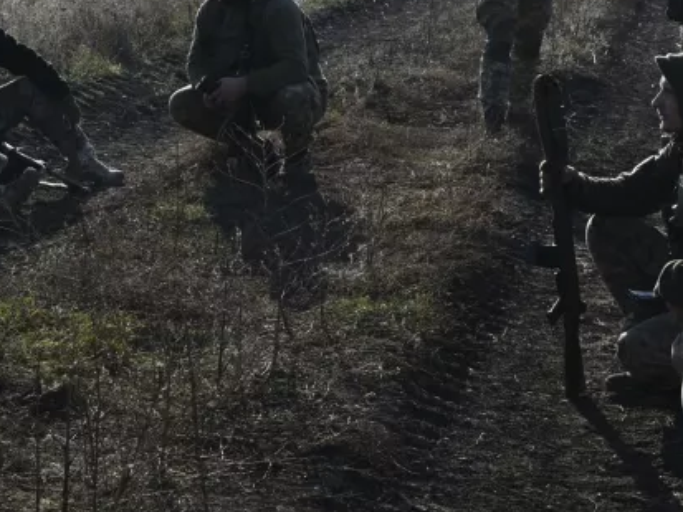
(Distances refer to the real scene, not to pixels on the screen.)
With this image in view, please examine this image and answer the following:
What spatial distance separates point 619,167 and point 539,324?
9.94ft

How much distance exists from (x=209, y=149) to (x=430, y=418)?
4051 millimetres

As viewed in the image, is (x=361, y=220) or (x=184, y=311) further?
(x=361, y=220)

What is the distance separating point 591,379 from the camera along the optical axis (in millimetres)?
5837

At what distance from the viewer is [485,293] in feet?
22.1

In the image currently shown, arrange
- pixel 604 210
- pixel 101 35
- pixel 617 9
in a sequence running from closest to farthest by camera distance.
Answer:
pixel 604 210, pixel 101 35, pixel 617 9

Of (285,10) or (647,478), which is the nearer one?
(647,478)

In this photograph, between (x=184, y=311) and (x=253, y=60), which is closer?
(x=184, y=311)

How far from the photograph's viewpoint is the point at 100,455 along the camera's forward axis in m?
4.55

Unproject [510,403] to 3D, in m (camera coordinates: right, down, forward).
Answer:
(0.64, 0.56, 5.57)

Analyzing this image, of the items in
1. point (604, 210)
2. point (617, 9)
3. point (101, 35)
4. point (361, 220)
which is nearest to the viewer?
point (604, 210)

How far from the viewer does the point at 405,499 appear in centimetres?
466

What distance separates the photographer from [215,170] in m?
8.71

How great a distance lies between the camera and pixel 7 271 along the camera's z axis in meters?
6.98

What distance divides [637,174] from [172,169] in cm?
374

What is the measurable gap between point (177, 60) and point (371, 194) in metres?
4.75

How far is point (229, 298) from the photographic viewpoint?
5919 mm

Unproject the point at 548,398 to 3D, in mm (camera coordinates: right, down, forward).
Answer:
(796, 550, 5642)

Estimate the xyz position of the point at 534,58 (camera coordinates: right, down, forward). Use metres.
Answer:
(1.31, -1.34, 9.85)

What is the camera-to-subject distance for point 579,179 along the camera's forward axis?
5.78 m

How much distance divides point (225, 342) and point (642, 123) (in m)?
6.06

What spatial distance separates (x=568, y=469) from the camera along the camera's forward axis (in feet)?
16.4

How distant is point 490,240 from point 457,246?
1.07 ft
